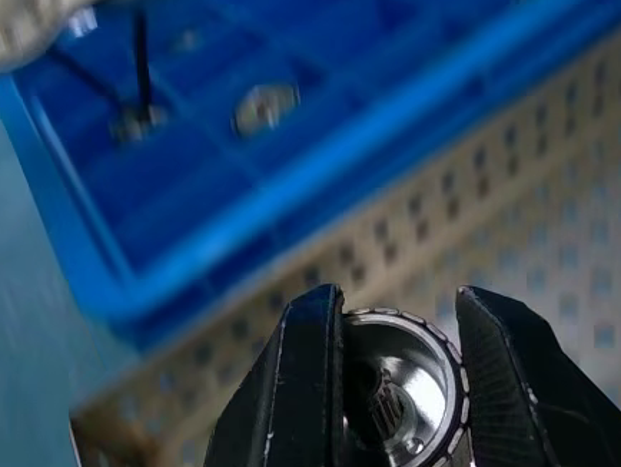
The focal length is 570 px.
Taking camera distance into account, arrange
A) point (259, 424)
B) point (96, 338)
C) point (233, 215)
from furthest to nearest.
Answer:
point (96, 338), point (233, 215), point (259, 424)

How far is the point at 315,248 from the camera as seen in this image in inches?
7.19

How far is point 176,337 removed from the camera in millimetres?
173

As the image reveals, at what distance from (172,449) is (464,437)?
12.3 centimetres

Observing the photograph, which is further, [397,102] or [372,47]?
[372,47]

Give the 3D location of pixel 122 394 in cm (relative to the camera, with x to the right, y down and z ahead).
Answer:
(-5.7, 4.8, 16.9)

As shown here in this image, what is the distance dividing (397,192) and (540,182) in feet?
0.219

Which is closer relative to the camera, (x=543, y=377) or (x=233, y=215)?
(x=543, y=377)

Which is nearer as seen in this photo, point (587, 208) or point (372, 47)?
point (587, 208)

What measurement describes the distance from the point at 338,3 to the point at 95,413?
0.229m

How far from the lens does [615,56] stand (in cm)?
21.3

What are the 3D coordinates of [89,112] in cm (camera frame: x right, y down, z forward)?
(-11.7, -6.4, 30.4)

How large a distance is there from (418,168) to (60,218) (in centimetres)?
13.4

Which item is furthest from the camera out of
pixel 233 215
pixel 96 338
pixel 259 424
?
pixel 96 338

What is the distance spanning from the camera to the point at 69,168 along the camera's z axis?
0.833 feet

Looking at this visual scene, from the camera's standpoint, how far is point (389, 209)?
0.192 meters

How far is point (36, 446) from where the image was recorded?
0.205 metres

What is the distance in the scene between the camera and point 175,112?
0.914ft

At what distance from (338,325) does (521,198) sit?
15.5cm

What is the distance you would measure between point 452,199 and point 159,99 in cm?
16.3

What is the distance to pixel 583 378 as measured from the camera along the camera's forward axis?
0.224ft

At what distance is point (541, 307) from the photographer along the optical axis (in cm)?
18.7

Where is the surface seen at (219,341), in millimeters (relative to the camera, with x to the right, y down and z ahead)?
(-29, 34, 179)
